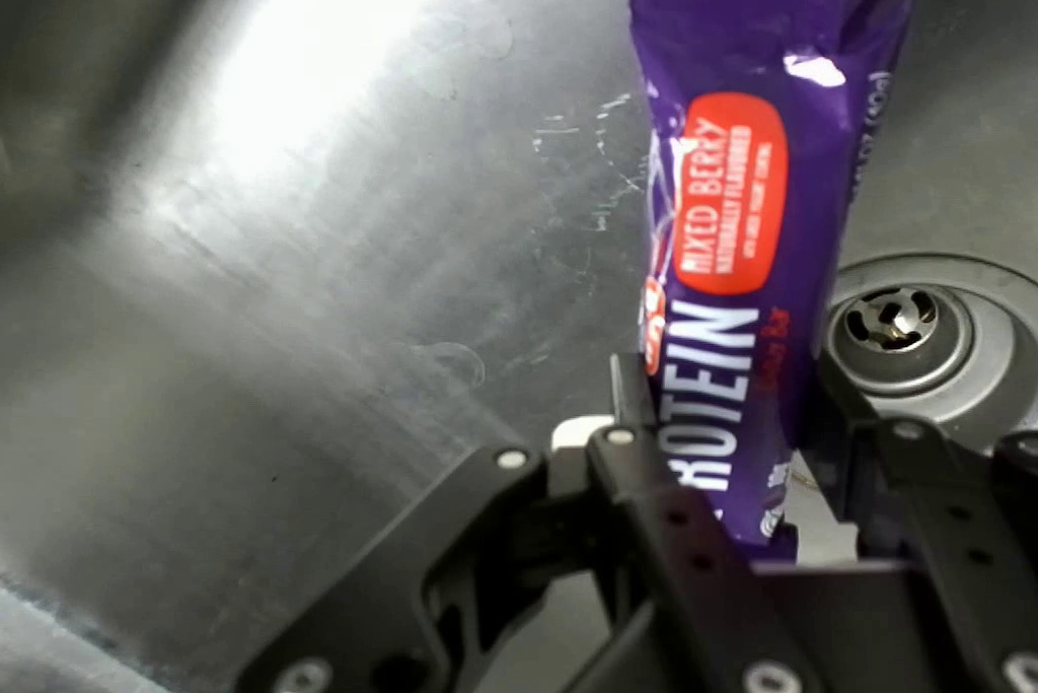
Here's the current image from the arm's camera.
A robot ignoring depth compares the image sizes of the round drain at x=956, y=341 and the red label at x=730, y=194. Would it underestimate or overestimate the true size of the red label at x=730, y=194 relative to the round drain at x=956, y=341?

overestimate

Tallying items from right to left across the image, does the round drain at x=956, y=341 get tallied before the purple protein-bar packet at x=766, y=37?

yes

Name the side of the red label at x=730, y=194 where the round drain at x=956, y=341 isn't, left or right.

left

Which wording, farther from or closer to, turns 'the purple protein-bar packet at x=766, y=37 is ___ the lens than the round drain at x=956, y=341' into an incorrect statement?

farther from

